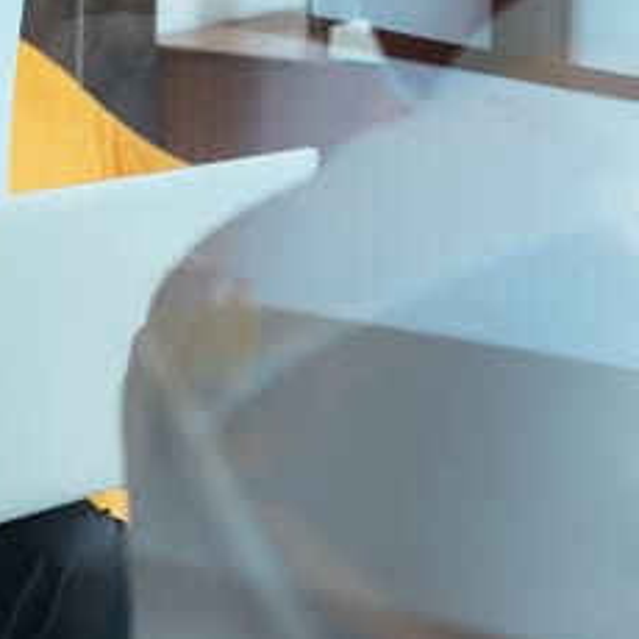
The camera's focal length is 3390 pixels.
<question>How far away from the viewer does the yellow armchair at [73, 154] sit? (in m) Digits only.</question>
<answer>2.48</answer>
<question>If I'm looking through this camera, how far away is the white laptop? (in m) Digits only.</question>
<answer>2.33</answer>
